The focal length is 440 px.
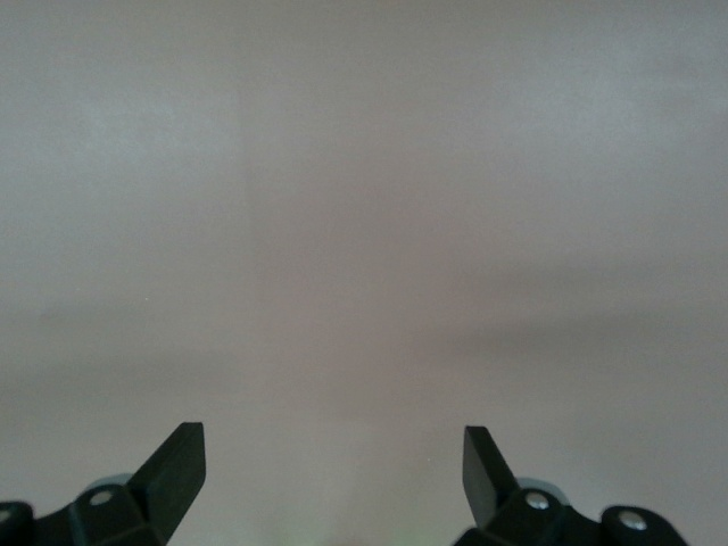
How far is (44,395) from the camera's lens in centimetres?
57.0

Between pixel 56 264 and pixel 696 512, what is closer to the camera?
pixel 56 264

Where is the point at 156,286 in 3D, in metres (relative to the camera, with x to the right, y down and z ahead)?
(-0.261, 0.014, 0.543)

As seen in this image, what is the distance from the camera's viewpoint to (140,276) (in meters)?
0.540

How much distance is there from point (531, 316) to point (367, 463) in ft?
0.968

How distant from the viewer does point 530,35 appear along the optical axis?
49.2 centimetres

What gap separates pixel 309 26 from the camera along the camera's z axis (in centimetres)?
48.6

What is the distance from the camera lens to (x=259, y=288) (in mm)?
546

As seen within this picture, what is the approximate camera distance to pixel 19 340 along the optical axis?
554mm

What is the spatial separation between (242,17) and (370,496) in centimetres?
62.4

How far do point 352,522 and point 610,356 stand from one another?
421 mm

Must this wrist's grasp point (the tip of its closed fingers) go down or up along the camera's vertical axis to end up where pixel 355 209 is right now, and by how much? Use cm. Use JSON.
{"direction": "up", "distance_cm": 13.7}

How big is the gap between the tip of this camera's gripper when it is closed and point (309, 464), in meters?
0.483

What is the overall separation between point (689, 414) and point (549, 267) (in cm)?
29.4

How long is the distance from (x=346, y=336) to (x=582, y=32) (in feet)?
1.473

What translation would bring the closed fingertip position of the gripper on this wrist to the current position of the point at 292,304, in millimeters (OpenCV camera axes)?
(-82, -23, 388)

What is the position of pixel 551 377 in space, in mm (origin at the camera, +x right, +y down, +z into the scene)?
(243, 135, 578)

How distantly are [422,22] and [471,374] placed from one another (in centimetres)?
42.9

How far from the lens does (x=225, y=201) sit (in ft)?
1.718

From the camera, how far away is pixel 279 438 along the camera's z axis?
59.0cm

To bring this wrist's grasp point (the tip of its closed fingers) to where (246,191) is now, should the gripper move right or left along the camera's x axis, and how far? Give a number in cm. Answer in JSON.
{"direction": "left", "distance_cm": 13.2}

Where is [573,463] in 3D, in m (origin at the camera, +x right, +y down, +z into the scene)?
(0.287, 0.262, 0.606)

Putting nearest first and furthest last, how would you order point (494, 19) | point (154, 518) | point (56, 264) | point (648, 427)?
point (154, 518), point (494, 19), point (56, 264), point (648, 427)

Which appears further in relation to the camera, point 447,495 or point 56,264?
point 447,495

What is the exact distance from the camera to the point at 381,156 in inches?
20.33

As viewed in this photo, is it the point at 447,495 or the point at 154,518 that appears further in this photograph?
the point at 447,495

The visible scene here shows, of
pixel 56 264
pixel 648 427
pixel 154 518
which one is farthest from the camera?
pixel 648 427
